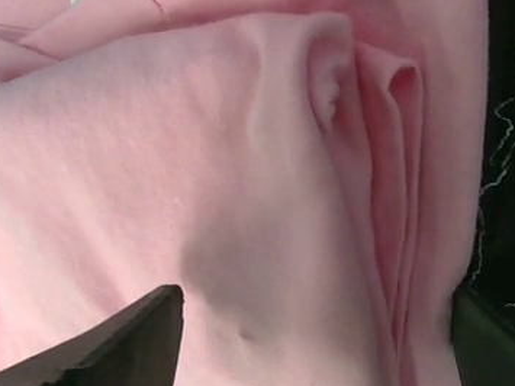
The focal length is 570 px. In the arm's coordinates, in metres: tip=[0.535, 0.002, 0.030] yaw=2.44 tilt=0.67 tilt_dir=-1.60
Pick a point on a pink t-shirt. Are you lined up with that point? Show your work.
Pink t-shirt: pixel (244, 124)
Where the gripper would land if it went straight down: (315, 297)
Gap right in the picture ≈ -0.010 m
Gap up in the picture ≈ 0.047 m
Picture right, in the arm's axes = (cos(yaw), sin(yaw)) = (cos(2.44), sin(2.44)) = (-0.764, 0.645)
Picture up, in the arm's axes = (-sin(yaw), cos(yaw)) = (-0.645, -0.764)
Move = gap right × picture right + gap up × picture up = -0.010 × (-0.764, 0.645) + 0.047 × (-0.645, -0.764) = (-0.023, -0.042) m
Goal = tip + move = (0.535, 0.002) + (-0.023, -0.042) = (0.512, -0.040) m
Distance to move = √((-0.023)² + (-0.042)²) = 0.048 m
Lined up (within 0.02 m)? 0.048 ≥ 0.02, so no
